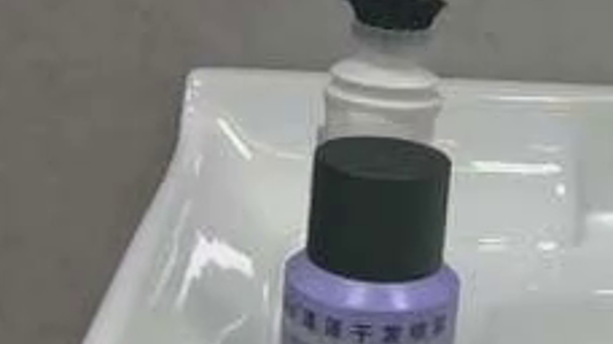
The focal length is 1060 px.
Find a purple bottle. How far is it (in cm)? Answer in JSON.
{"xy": [372, 294], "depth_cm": 25.1}
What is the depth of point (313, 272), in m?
0.258
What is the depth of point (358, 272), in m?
0.253
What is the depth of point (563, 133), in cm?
55.1
